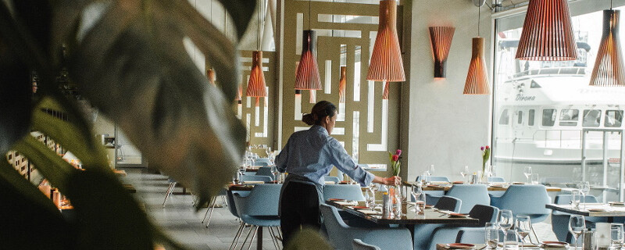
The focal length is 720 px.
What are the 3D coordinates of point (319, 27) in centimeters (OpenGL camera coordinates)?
(9, 112, -827)

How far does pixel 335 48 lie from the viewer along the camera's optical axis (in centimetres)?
826

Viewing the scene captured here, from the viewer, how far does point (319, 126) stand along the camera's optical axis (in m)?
5.61

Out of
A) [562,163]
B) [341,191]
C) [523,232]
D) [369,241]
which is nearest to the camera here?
[523,232]

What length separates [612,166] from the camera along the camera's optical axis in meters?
8.41

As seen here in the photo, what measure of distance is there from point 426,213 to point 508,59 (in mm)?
5183

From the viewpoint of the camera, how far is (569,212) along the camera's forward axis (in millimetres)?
6176

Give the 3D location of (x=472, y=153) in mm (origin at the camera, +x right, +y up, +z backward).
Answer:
(2215, -395, -9930)

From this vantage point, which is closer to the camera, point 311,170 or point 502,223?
point 502,223

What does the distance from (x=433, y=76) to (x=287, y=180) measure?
186 inches

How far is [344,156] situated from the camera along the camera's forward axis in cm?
553

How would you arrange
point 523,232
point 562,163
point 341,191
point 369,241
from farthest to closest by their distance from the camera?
point 562,163, point 341,191, point 369,241, point 523,232

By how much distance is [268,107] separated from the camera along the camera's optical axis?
13875 millimetres

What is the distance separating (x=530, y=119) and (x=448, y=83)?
4.12ft

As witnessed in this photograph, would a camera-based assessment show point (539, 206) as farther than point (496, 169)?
No

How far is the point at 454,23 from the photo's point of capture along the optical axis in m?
9.80

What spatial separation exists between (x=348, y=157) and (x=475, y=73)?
11.1 ft

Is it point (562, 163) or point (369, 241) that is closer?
point (369, 241)

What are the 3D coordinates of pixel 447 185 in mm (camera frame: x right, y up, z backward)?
(1551, -697, -8242)

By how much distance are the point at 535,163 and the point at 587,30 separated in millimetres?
1954

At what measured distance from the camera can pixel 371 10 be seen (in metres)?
8.09

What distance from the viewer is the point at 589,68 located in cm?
908

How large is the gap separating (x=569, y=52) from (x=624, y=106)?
3706 mm
